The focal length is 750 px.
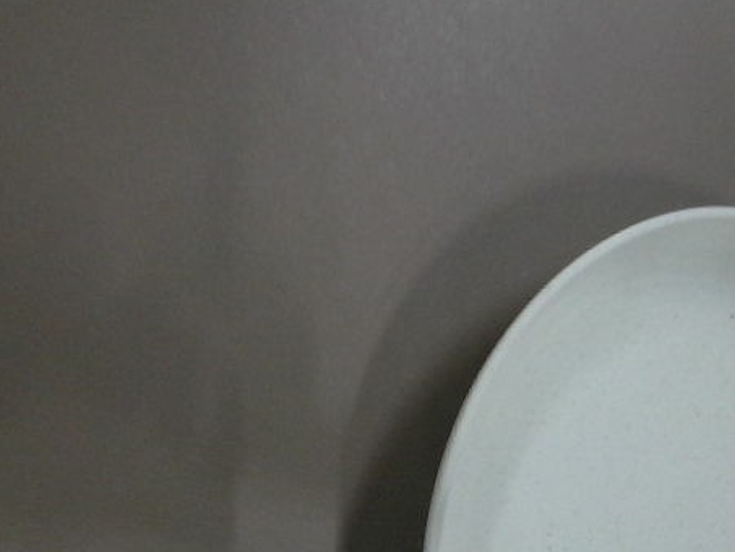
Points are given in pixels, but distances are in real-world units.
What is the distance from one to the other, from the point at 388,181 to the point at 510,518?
0.09 meters

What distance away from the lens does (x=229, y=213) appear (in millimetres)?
185

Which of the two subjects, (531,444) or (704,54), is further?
(704,54)

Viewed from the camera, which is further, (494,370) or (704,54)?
(704,54)

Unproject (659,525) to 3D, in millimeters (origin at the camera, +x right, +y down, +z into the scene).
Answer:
(84, 71, 215)

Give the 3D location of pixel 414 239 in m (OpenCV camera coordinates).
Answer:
(0.013, -0.010, 0.200)

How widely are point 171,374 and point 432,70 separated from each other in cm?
10.5

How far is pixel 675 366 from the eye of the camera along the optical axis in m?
0.22

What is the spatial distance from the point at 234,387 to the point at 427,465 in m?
0.05

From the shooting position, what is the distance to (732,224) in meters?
0.21

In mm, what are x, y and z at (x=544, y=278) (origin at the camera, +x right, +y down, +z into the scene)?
(50, 1, 212)

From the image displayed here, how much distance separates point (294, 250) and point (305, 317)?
1.7 cm

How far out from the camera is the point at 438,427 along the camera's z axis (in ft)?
0.65

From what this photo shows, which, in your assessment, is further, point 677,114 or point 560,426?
point 677,114

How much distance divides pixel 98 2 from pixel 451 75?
0.09 m

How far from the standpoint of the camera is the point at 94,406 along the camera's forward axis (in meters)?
0.17

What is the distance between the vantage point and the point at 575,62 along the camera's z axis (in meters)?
0.22

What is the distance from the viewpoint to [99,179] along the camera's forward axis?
0.17 m

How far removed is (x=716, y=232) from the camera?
0.21 m

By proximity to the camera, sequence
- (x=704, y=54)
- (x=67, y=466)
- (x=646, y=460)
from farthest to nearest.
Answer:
(x=704, y=54) > (x=646, y=460) > (x=67, y=466)

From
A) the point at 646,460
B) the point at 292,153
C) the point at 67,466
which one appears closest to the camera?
the point at 67,466

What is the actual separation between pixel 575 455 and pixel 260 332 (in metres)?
0.09

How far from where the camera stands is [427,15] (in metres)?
0.21
